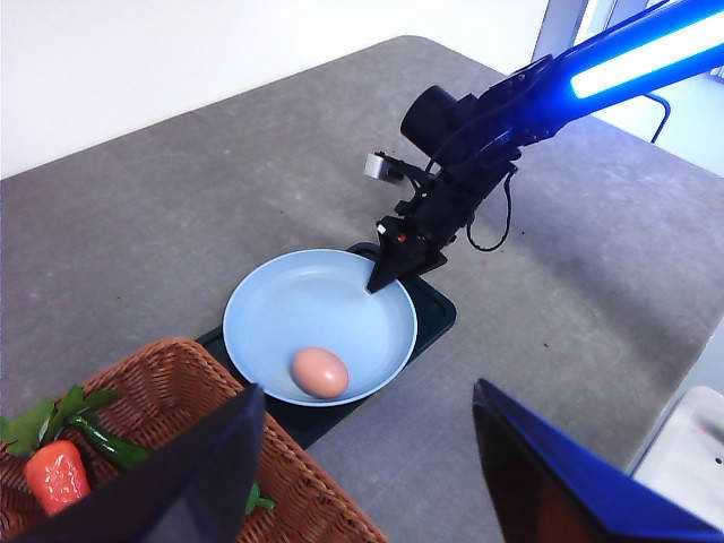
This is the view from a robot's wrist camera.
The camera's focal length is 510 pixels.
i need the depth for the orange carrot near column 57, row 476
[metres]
Looks like 0.38 metres.
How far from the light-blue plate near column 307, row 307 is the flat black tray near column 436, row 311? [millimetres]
Estimated: 150 millimetres.
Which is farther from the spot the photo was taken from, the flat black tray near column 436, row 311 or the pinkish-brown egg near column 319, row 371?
My answer is the flat black tray.
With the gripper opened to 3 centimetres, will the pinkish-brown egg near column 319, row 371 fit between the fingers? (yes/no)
No
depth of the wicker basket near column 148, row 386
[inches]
Somewhere near 18 inches.
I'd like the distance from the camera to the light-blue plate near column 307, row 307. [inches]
Close to 23 inches.
